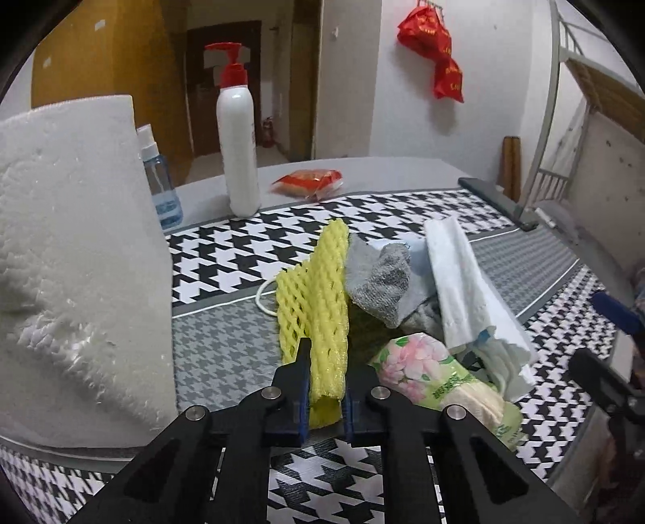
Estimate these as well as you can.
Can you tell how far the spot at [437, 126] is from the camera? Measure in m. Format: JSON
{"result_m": 1.192}
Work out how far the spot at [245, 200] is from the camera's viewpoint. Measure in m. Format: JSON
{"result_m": 0.248}
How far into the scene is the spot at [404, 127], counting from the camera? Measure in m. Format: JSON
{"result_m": 1.146}
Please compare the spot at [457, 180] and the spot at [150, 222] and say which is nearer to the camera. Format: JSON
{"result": "spot at [150, 222]"}
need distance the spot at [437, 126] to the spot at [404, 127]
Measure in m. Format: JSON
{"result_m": 0.263}
